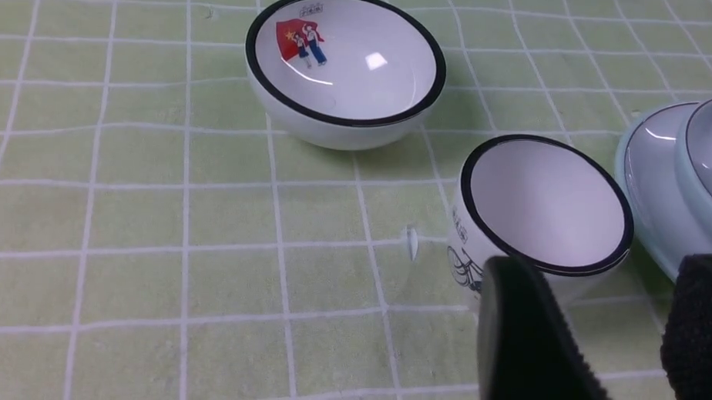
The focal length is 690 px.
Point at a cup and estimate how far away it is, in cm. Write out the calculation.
Position in the image: (542, 206)
Edges: (452, 225), (630, 212)
Size in pixels = √((630 − 452)² + (225 − 212)²) = 178 px
True size ≈ 7.8 cm
Distance from the camera = focal length × true size ÷ size in pixels = 690 × 7.8 ÷ 178 = 30.2 cm
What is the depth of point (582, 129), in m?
0.443
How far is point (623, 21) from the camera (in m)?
0.532
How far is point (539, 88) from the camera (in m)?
0.465
